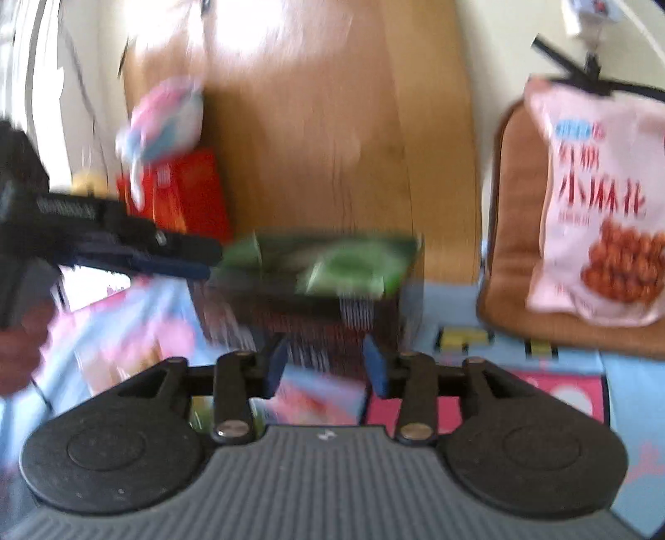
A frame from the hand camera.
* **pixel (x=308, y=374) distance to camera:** 241mm.
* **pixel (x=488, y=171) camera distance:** 321mm.
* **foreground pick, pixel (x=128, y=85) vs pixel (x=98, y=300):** Pixel (x=98, y=300).
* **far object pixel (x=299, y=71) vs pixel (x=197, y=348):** Pixel (x=299, y=71).
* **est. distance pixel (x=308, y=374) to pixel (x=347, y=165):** 277mm.
